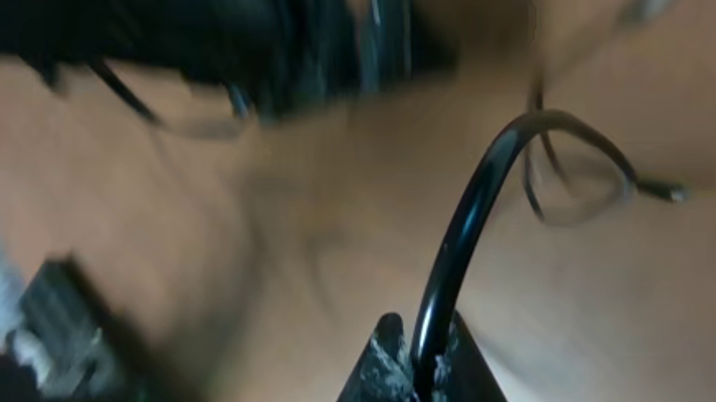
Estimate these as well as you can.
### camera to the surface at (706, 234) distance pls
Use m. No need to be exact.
About 0.29 meters.

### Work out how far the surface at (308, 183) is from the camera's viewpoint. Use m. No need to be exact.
The depth is 0.45 meters.

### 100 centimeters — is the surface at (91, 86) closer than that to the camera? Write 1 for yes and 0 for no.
1

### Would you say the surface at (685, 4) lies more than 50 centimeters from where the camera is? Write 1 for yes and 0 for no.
0

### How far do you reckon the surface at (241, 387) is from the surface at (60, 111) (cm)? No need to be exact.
It's about 44 centimeters.

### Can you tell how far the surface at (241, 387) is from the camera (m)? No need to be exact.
0.42 meters from the camera.

